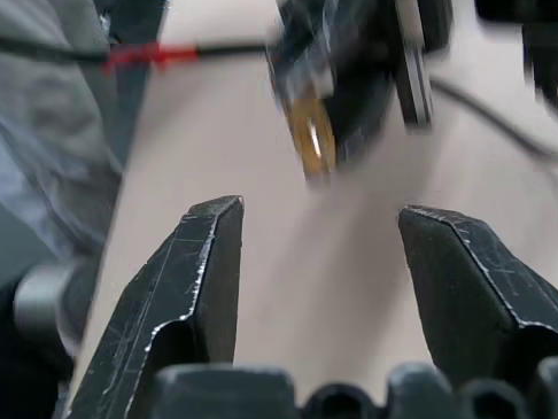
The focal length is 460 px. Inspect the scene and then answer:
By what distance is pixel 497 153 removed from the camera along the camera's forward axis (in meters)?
0.261

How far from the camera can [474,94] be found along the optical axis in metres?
0.292

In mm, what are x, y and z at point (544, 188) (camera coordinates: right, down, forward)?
(145, -11, 244)

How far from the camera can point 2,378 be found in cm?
28.0

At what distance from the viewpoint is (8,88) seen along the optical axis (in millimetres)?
524

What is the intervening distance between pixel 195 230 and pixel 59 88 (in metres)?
0.580

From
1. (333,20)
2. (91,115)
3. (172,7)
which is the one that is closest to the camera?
(333,20)

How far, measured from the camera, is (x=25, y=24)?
0.500 metres

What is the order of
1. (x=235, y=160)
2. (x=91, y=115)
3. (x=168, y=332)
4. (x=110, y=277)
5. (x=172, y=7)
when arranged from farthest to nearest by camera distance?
(x=91, y=115) → (x=172, y=7) → (x=235, y=160) → (x=110, y=277) → (x=168, y=332)

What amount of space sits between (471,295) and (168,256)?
0.157 feet

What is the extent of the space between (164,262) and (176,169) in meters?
0.205

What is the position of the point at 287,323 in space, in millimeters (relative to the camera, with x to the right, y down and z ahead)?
(4, 51, 206)

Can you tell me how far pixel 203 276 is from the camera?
0.069 m

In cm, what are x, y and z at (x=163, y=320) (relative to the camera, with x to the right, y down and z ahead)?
(-1.6, 1.5, 6.3)

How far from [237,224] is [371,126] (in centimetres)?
5.9

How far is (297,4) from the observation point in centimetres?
13.7

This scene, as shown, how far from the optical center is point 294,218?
0.241m

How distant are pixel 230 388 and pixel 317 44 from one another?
0.281 feet

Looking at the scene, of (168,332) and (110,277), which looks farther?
(110,277)

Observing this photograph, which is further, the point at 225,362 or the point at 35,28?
the point at 35,28

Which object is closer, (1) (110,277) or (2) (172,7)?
(1) (110,277)

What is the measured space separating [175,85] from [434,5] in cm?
21.5

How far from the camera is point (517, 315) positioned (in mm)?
62
